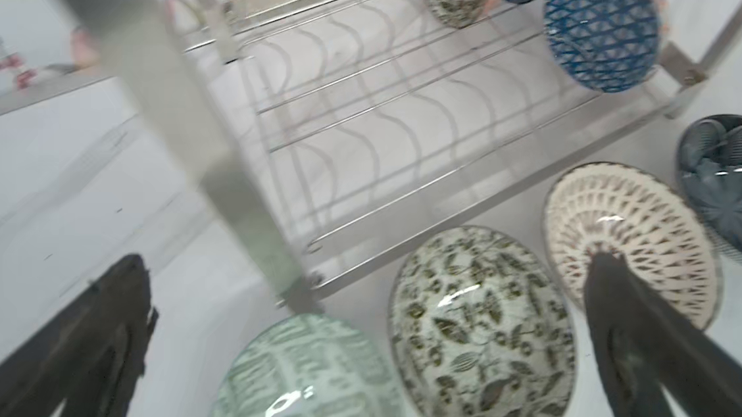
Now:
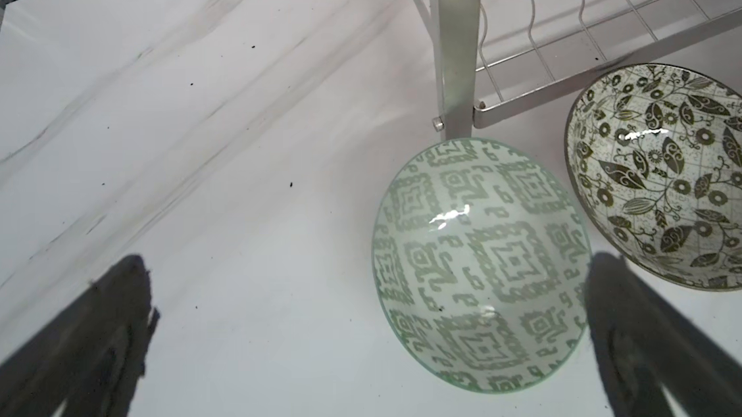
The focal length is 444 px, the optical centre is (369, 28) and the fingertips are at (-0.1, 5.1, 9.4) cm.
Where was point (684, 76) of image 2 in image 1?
[491, 236]
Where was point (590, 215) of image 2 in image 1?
[409, 387]
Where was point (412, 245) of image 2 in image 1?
out of view
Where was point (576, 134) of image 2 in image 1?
[405, 299]
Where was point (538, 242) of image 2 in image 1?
[372, 413]
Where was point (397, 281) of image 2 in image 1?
out of view
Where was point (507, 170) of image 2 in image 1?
[343, 342]
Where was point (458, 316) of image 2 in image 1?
out of view
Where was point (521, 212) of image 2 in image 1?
[360, 382]
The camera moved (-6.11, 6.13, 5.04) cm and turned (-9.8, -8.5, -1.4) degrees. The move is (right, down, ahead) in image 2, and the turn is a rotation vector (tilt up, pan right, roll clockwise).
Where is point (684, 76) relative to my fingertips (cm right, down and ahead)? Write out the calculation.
Same point in image 1: (491, 236)
Lens distortion: small
Corrected for the turn = (491, 236) rotated by (9.8, 8.5, 1.4) degrees = (551, 161)
Disparity in x = 551 - 684 = -133 px
Pixels from centre = 551 - 369 = 182 px
Depth = (focal length · move right - pixels from centre · move ahead) / disparity = (444 · (-6.11) - 182 · 5.04) / (-133) = (-2712.84 - 917.28) / (-133) = -3630.12 / (-133) = 27.3 cm
Right of the camera ≈ 19.5 cm
Down from the camera ≈ 2.8 cm
From the fingertips = (right, down, depth) - fingertips = (19.5, 2.8, 27.3) - (-0.1, 5.1, 9.4) = (19.6, -2.3, 17.9) cm
Between the fingers? no
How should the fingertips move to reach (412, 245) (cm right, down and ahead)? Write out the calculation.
Same point in image 1: out of view, so can't triangulate
Depth ≈ 28.7 cm
Right of the camera ≈ 2.8 cm
Down from the camera ≈ 13.1 cm
From the fingertips = (right, down, depth) - fingertips = (2.8, 13.1, 28.7) - (-0.1, 5.1, 9.4) = (2.9, 8.0, 19.3) cm
Between the fingers? no
